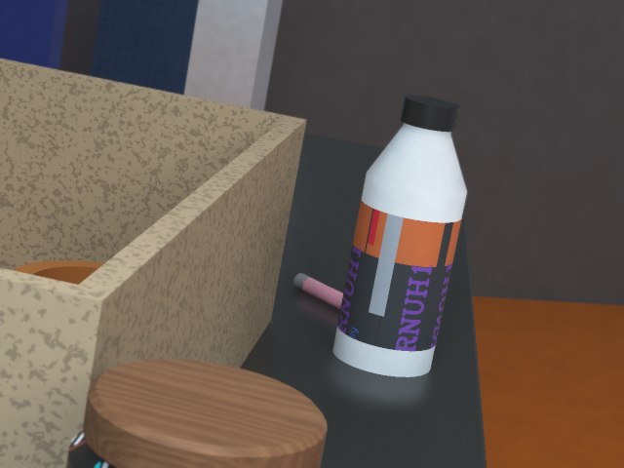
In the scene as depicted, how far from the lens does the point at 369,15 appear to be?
127.47 inches

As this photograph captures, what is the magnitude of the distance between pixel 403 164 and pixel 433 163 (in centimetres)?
1.6

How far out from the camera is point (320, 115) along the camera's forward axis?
10.710 ft

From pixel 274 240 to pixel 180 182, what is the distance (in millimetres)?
73

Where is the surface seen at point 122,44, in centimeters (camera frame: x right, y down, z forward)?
(-37.3, -37.3, 286.8)

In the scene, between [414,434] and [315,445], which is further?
[414,434]

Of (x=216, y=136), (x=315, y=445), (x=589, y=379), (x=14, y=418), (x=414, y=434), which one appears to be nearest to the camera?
(x=315, y=445)

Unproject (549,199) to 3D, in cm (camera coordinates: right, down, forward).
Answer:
(57.9, -8.4, 355.0)

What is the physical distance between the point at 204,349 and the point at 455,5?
108.61 inches

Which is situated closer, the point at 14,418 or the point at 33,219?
the point at 14,418

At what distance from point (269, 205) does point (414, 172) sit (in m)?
0.081

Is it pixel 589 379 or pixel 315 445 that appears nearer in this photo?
pixel 315 445

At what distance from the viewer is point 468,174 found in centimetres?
344.7

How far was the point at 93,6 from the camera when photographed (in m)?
3.008

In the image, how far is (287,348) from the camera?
2.637ft

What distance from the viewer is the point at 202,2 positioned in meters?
1.848

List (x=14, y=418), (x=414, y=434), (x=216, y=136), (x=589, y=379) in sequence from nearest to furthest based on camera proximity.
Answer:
(x=14, y=418), (x=414, y=434), (x=216, y=136), (x=589, y=379)

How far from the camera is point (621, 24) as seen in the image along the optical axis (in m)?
3.483

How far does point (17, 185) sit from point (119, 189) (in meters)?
0.061

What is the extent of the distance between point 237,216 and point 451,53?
108.00 inches

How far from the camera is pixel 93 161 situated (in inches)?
32.79

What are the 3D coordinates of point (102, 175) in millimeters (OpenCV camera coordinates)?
(-120, -33, 834)

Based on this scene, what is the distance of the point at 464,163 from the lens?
11.270 ft
